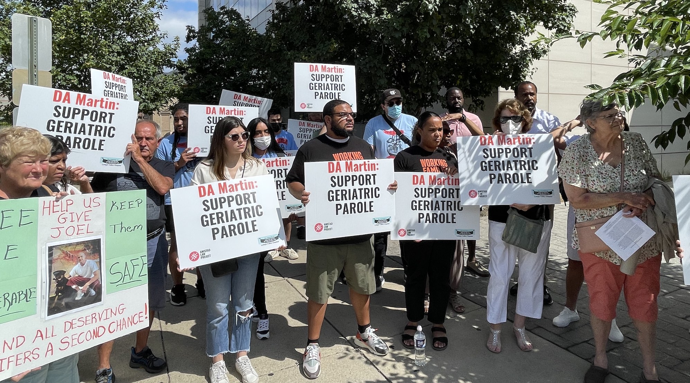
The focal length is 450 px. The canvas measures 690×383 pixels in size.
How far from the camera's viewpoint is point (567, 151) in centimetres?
348

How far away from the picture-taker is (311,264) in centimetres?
371

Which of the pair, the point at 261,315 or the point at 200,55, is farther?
the point at 200,55

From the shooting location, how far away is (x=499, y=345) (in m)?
3.89

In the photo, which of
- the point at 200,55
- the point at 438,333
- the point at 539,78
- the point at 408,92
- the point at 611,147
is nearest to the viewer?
the point at 611,147

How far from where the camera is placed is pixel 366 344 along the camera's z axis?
3.93 m

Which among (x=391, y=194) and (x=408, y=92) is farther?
(x=408, y=92)

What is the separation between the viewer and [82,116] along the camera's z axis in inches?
145

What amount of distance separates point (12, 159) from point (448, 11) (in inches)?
309

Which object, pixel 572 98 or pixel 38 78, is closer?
pixel 38 78

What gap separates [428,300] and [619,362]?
1.83 metres

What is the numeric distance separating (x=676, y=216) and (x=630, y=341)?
156 cm

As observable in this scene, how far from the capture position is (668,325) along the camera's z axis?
4301 mm

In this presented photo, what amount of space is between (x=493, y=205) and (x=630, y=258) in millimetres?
1137

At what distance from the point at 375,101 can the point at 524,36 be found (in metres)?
4.07

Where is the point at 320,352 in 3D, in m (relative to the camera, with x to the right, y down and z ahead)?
(-0.21, 1.39, 3.91)

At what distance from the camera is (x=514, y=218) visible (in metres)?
3.76

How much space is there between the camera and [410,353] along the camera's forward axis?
3.90m

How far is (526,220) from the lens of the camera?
3754 millimetres

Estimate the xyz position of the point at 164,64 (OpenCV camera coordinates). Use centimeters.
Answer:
(-594, -418, 1495)

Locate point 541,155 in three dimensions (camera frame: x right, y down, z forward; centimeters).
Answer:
(169, -31, 389)

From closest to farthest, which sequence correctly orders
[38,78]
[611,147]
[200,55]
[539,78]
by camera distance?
[611,147] → [38,78] → [539,78] → [200,55]

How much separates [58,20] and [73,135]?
11.4 metres
